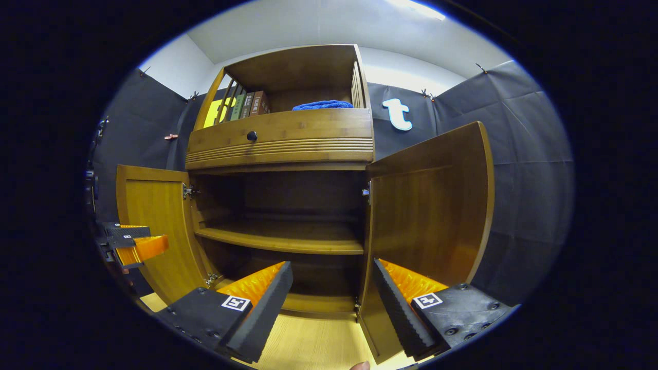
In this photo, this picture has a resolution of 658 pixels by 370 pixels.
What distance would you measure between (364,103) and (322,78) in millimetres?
460

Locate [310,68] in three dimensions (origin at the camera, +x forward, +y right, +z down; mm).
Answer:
(545, -90, -616)

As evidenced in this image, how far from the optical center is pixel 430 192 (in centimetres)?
14.3

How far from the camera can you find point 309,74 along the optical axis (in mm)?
595

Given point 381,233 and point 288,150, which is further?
point 288,150

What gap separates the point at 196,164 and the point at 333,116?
0.413 m

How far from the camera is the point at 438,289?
2.92 inches

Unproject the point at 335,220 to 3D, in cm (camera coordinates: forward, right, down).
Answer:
(72.5, 2.3, 15.9)

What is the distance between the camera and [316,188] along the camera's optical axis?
29.23 inches

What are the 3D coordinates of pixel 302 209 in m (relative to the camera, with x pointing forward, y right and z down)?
(0.738, -0.127, 0.106)

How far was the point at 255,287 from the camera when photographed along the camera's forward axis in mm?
92

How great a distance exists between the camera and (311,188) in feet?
2.435

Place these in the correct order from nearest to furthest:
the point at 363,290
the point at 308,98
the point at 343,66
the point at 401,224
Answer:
the point at 401,224 → the point at 363,290 → the point at 343,66 → the point at 308,98

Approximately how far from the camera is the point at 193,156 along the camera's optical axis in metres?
0.356

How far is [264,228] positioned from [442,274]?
22.17 inches

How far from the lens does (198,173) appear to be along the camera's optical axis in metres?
0.422

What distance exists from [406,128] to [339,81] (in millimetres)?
562

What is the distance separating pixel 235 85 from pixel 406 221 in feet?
3.008

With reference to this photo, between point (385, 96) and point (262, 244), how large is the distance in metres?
1.239

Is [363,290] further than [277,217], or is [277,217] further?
[277,217]

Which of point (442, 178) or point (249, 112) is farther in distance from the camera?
point (249, 112)

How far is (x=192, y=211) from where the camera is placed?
38.5cm

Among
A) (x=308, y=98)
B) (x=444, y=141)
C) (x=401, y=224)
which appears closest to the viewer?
(x=444, y=141)
